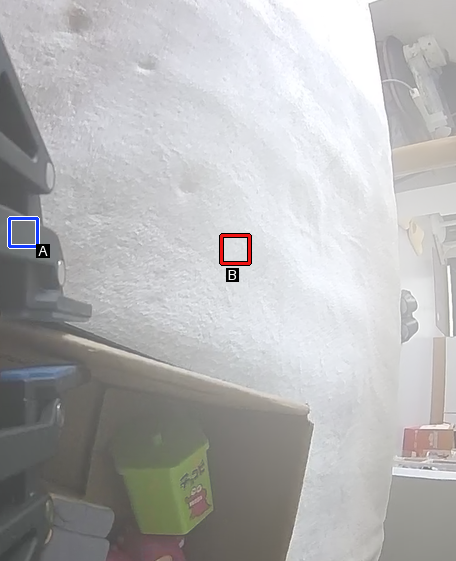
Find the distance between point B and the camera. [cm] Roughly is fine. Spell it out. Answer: Thirty-five centimetres.
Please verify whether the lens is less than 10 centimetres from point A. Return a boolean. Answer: True
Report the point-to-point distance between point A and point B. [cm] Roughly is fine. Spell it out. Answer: Twenty-seven centimetres.
